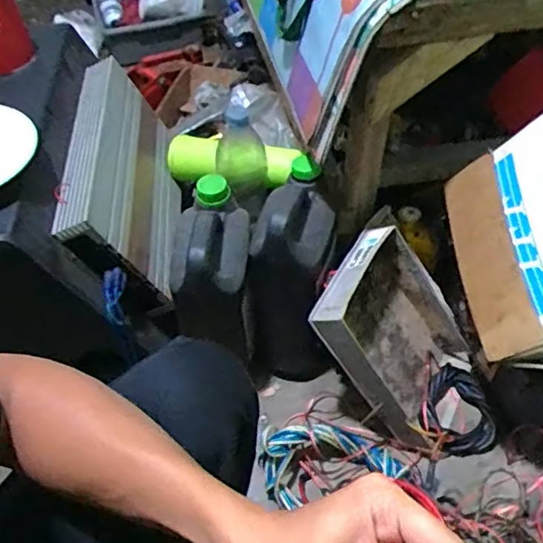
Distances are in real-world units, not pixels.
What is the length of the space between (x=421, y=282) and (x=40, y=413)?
2.187ft

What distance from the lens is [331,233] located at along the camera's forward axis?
84.1cm

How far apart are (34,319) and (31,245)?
13.8cm

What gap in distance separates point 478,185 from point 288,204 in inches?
10.04

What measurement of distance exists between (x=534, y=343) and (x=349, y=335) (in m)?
0.225

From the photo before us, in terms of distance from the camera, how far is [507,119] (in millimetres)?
979

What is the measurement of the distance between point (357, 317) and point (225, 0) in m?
1.153

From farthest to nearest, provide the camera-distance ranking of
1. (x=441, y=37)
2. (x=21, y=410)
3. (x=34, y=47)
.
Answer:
(x=34, y=47), (x=441, y=37), (x=21, y=410)

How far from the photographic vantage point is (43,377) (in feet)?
1.285

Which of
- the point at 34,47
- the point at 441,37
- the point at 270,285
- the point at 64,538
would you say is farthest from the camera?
the point at 34,47

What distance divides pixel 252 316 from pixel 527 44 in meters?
0.620

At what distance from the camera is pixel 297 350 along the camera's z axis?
3.003 feet

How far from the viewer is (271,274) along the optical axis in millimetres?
796

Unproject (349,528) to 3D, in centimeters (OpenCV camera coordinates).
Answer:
(3.9, 12.9, 27.4)

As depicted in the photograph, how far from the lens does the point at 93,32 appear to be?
1.638m

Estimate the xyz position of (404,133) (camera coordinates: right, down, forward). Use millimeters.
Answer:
(240, -248, 989)

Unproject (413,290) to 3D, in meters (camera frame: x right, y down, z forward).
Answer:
(0.233, 0.031, 0.899)

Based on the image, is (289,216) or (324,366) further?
(324,366)

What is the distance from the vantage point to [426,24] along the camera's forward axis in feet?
2.017

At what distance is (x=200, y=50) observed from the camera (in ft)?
4.954

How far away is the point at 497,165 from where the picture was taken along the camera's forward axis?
28.10 inches

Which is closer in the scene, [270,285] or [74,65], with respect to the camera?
[270,285]
